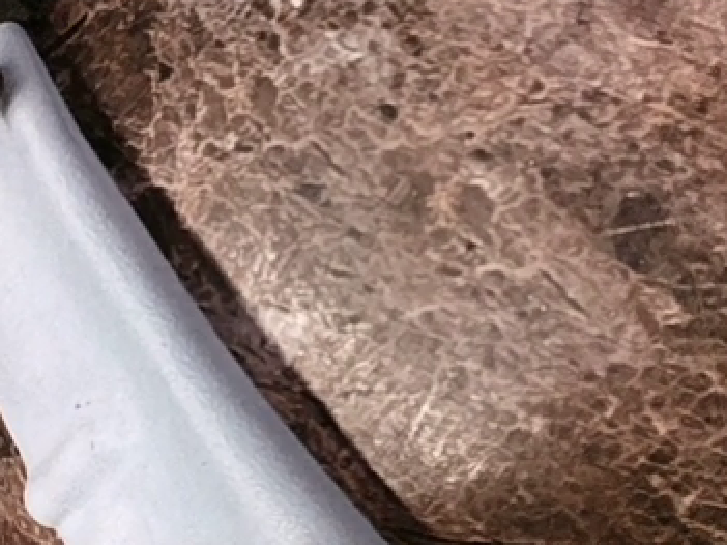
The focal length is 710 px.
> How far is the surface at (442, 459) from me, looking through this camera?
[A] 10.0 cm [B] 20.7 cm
[A]
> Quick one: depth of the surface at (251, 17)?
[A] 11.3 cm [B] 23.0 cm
[A]
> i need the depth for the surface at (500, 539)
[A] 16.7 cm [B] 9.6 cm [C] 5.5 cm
[B]
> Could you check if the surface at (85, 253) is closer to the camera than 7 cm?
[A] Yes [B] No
[B]
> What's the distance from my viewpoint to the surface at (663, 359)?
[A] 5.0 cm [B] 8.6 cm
[B]
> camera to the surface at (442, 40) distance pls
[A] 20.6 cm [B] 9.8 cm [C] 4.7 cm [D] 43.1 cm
[B]
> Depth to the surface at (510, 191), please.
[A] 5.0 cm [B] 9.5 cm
[B]
